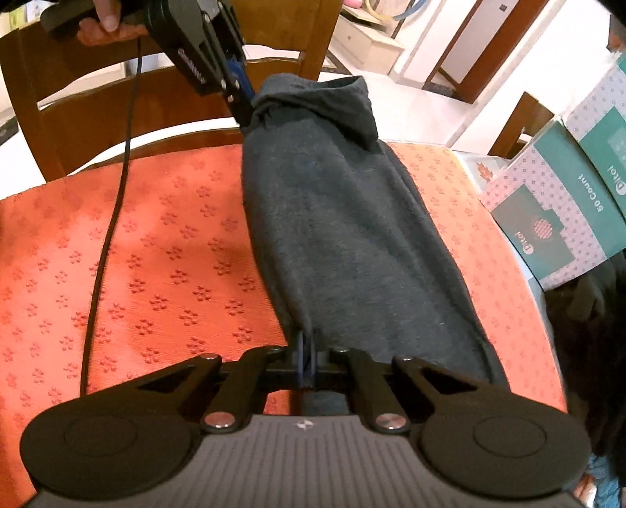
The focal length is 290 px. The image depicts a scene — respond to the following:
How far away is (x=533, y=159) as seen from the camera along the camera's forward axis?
0.228 meters

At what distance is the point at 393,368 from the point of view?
8.5 cm

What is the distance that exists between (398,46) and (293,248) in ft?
9.552

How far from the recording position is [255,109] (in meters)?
0.209

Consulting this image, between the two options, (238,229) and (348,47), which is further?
(348,47)

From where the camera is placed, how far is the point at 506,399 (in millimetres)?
54

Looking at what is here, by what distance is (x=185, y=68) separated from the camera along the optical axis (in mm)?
129

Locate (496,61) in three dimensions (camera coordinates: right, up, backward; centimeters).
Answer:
(203.8, 215.5, -200.1)

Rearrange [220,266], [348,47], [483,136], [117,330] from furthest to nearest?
1. [348,47]
2. [483,136]
3. [220,266]
4. [117,330]

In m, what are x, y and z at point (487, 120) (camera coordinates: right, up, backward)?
(0.682, 0.537, -0.828)

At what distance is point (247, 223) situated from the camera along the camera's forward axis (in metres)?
0.206

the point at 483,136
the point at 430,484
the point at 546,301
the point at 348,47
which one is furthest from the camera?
the point at 348,47

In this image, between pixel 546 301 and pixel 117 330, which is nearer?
pixel 117 330

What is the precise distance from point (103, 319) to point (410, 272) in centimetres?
21.7

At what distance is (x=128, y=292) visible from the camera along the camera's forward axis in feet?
0.529

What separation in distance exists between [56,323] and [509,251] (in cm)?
44.0

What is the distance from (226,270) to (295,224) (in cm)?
5.5

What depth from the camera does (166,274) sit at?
0.174 metres

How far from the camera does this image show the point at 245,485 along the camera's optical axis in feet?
0.120

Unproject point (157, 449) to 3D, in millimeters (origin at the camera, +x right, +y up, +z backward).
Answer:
(-27, -35, -41)

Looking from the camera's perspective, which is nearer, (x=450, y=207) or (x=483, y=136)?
(x=450, y=207)

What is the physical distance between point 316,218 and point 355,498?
180 millimetres

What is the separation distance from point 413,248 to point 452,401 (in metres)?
0.180
